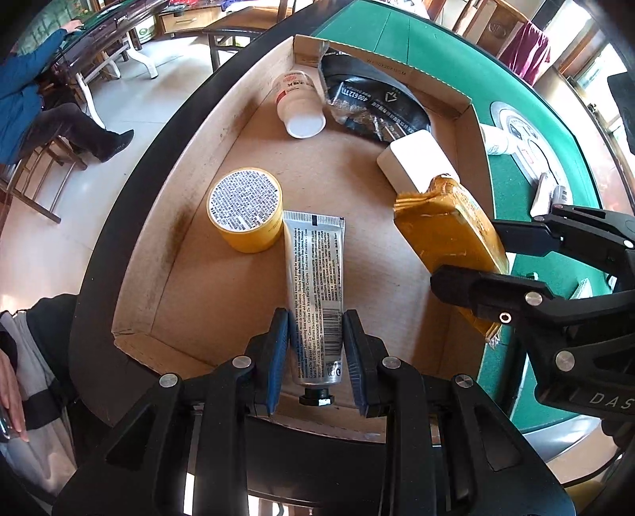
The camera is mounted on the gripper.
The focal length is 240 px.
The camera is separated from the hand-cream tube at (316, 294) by 0.122 meters.
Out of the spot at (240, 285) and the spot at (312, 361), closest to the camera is the spot at (312, 361).
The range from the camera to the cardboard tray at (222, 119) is 0.143 meters.
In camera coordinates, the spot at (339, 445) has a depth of 0.122 meters.
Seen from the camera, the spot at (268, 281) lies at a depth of 0.147 meters.
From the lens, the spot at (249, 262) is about 0.148 meters away.
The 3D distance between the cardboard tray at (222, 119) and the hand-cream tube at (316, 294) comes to 0.137 meters.
